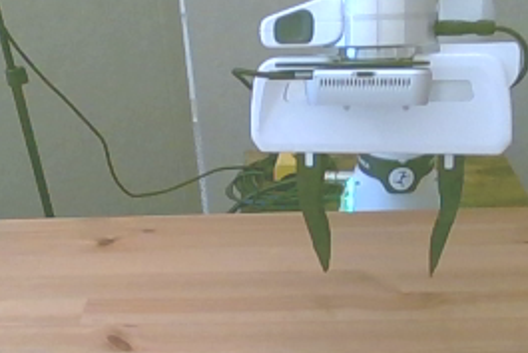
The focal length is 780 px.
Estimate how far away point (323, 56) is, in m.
0.579
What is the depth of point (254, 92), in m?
0.607
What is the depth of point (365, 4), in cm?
54.5
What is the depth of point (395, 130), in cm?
59.1
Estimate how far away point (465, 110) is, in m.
0.574
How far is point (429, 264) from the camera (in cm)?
62.3
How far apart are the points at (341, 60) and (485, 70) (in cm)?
10.5
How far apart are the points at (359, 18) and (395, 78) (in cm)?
5.6
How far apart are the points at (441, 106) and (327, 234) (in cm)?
14.1
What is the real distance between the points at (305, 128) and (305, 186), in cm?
4.8
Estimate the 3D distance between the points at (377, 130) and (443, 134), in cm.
4.9
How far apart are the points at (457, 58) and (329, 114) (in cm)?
10.2
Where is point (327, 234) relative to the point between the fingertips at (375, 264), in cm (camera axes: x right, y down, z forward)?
-3.9, -2.5, 0.3
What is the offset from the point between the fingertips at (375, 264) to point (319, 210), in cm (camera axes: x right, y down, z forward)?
-4.7, -4.3, -1.3
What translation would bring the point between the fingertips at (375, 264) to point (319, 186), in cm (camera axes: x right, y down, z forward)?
-4.7, -6.2, -1.9
